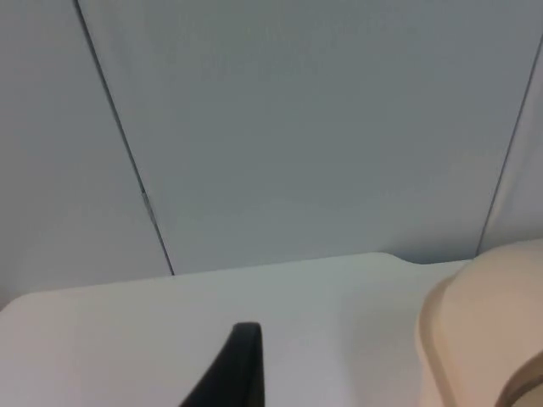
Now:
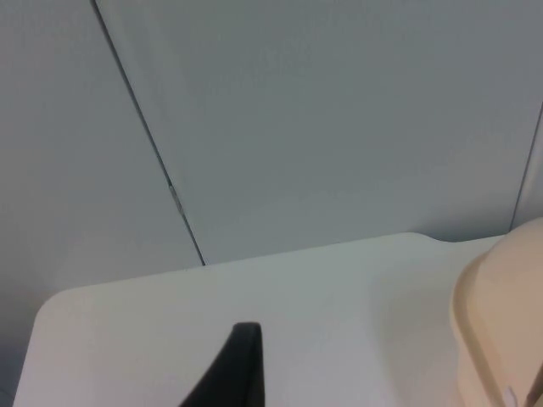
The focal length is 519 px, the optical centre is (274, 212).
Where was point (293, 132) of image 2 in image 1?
[270, 147]
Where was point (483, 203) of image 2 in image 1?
[451, 227]
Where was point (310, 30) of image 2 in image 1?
[292, 48]
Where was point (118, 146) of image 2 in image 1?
[92, 149]
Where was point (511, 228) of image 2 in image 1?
[478, 253]
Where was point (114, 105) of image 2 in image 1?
[91, 108]
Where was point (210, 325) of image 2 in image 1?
[176, 336]
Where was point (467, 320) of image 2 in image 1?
[431, 341]
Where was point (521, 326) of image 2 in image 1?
[484, 349]
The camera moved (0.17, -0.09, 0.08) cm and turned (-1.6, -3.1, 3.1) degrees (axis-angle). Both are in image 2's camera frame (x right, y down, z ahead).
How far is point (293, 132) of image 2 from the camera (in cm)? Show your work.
In image 1: (270, 147)
Lens distortion: small
Corrected for the turn = (270, 147) rotated by (1.6, 3.1, -3.1) degrees = (294, 132)
Disparity in x = 294 − 293 = 1 px, too small to triangulate
Estimated depth ≈ 52.6 cm
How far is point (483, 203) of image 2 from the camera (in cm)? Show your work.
In image 1: (451, 227)
Lens distortion: small
Corrected for the turn = (451, 227) rotated by (1.6, 3.1, -3.1) degrees = (483, 202)
Disparity in y = 202 − 203 = -1 px, too small to triangulate
Estimated depth ≈ 63.6 cm
